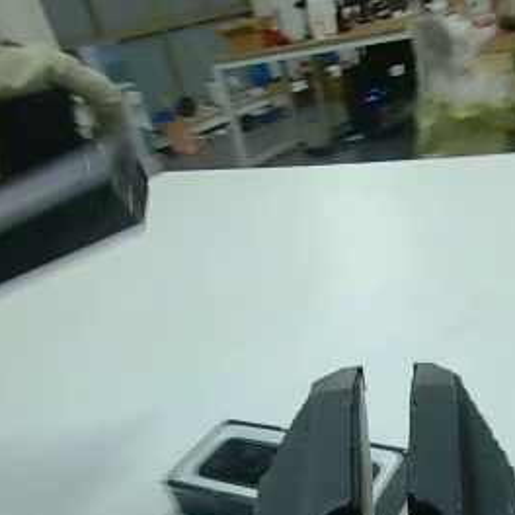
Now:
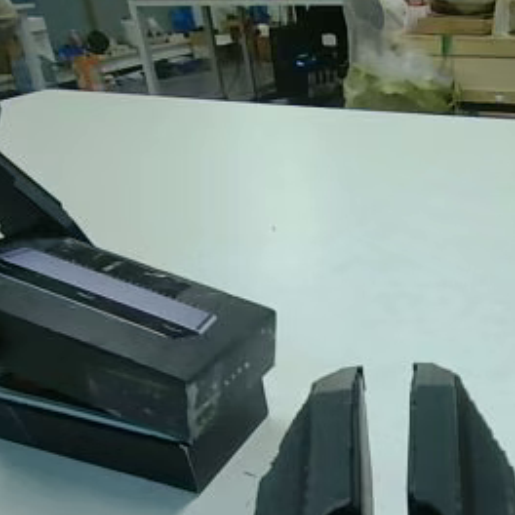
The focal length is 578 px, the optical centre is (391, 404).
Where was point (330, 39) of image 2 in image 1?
[399, 69]
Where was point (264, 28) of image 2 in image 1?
[336, 69]
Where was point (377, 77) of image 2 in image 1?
[449, 103]
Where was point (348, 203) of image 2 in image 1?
[456, 258]
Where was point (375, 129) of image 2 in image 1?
[469, 175]
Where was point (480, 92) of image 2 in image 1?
out of view
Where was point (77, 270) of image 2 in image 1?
moved
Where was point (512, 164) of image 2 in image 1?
out of view
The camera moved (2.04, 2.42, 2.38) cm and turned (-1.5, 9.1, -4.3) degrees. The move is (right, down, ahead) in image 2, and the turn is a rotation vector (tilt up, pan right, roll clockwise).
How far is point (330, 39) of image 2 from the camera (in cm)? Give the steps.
Same point in image 1: (399, 69)
Lens distortion: small
With the camera's turn undone = (399, 69) rotated by (1.5, -9.1, 4.3) degrees = (333, 44)
Shift in y = 44 - 39 = 5 px, too small to triangulate
Depth by eye ~ 363.1 cm
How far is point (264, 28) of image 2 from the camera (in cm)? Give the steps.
Same point in image 1: (336, 69)
Lens distortion: small
With the camera's turn undone = (336, 69) rotated by (1.5, -9.1, 4.3) degrees = (267, 33)
Shift in y = 33 - 28 = 5 px, too small to triangulate
Depth by eye ~ 370.5 cm
